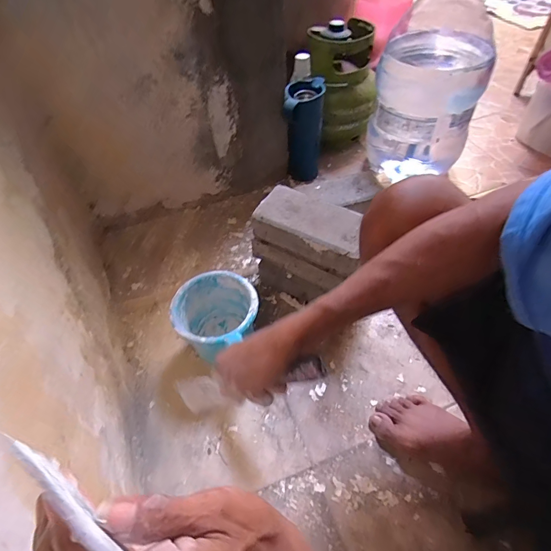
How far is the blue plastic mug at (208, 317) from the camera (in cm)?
65.8
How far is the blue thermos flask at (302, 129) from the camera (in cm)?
95.4
